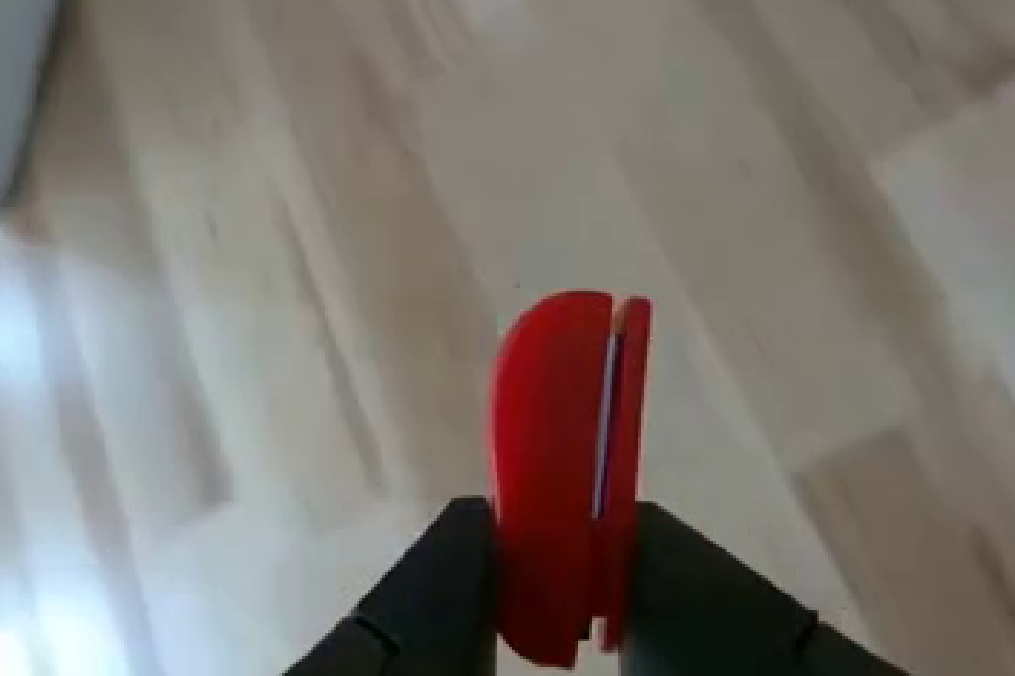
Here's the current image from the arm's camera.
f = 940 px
Side to side, the width of the small red stapler remover is about 1.5 cm.
The actual length of the small red stapler remover is close to 4.0 cm.
From the lens, the small red stapler remover is about 9.5 cm away.
